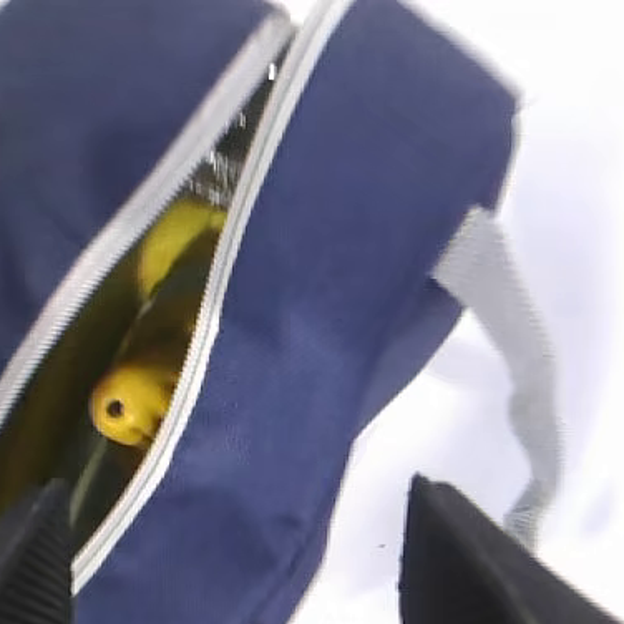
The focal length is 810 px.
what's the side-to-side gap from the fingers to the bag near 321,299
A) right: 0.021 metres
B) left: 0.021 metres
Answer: A
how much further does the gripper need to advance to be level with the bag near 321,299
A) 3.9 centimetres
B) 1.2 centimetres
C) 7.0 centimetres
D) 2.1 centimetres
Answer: C
